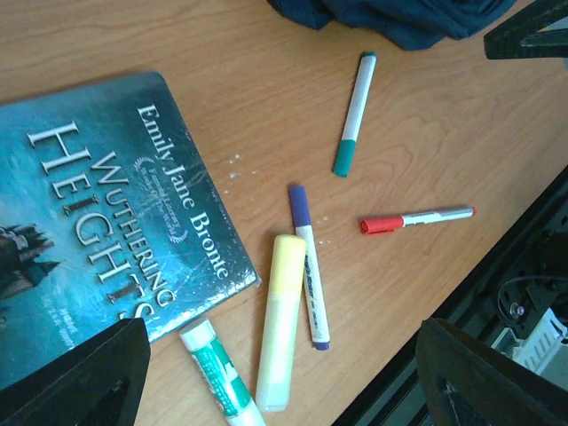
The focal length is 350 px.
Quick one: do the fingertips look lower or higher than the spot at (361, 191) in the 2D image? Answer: lower
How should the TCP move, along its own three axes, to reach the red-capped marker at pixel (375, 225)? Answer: right 7.7 cm, down 5.7 cm, forward 18.5 cm
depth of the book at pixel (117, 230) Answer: 19.2 cm
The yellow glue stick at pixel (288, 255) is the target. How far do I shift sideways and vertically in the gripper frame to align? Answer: right 0.4 cm, down 5.5 cm
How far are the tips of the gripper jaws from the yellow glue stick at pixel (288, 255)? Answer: 14.6 cm
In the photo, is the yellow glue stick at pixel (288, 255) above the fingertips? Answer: yes
